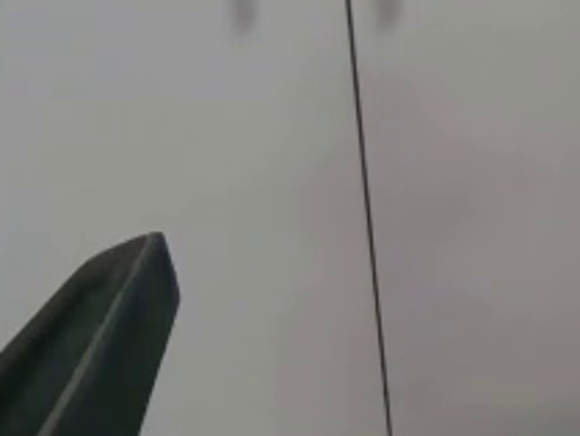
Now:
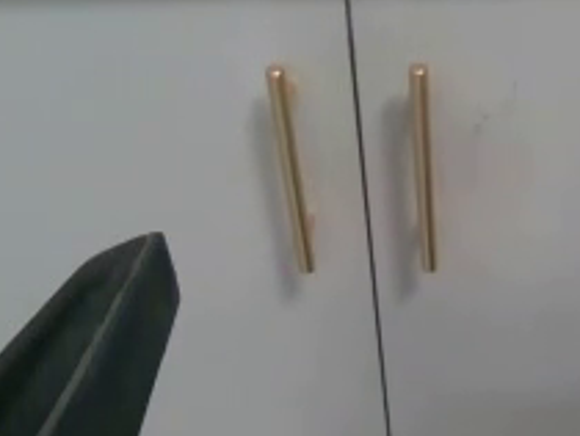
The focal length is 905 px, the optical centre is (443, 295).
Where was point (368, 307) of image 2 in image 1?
[342, 41]
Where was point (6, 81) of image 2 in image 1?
out of view
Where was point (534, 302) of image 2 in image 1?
[547, 35]
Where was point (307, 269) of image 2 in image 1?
out of view
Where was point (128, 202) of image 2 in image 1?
out of view
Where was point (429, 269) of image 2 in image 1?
out of view
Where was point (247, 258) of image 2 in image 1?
out of view
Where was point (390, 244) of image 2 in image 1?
out of view
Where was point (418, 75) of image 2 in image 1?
out of view
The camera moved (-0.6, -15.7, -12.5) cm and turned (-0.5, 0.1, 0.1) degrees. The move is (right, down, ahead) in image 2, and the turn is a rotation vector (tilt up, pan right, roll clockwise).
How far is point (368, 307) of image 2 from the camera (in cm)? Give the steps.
In image 1: (342, 41)
Lens distortion: small
Corrected for the turn = (342, 41) rotated by (0.5, -0.1, -0.1) degrees = (340, 33)
Disparity in y = 33 - 307 = -274 px
Pixels from centre = 33 - 295 = -262 px
Depth = (focal length · move down - pixels from centre · move ahead) / disparity = (905 · (-15.7) - (-262) · (-12.5)) / (-274) = (-14208.5 - 3275) / (-274) = -17483.5 / (-274) = 63.8 cm
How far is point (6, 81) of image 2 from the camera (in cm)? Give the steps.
In image 1: out of view, so can't triangulate
Depth ≈ 51.5 cm
